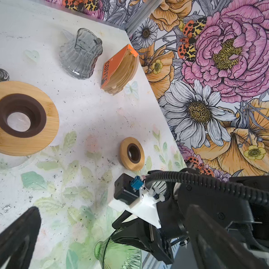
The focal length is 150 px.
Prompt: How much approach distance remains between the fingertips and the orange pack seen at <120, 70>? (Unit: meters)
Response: around 0.445 m

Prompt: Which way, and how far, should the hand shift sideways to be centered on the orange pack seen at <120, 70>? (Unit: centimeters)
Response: 2.4 cm right

